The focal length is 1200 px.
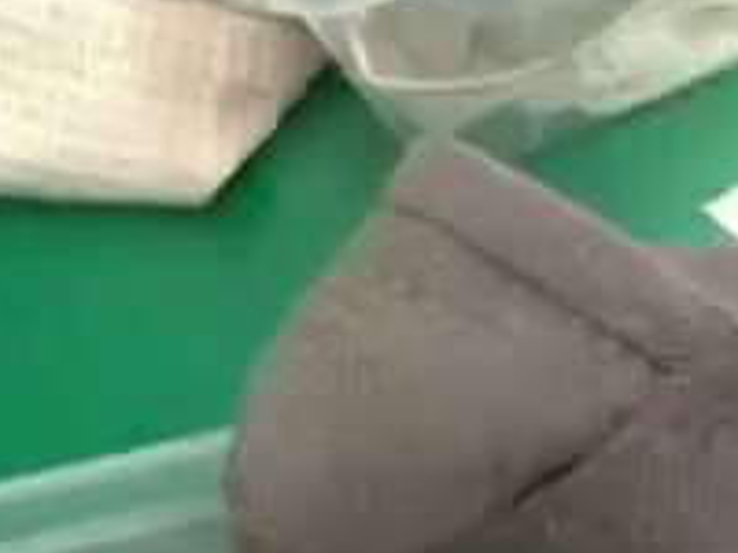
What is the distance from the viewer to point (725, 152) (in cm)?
36.0

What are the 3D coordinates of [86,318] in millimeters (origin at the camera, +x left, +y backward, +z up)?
(81, -395, -14)

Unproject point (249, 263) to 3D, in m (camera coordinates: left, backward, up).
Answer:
(0.034, -0.388, 0.003)

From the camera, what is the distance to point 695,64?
35.2cm

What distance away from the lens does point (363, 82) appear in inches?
12.42

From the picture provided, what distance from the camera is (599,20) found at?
0.306 meters

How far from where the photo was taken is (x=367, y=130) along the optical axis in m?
0.392

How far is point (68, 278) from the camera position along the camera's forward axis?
401 millimetres

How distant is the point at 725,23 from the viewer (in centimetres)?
33.2

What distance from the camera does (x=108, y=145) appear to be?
1.273 ft

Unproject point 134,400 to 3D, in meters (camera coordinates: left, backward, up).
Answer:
(0.066, -0.384, -0.037)

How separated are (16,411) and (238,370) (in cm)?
6.6

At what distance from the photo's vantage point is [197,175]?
1.265 ft
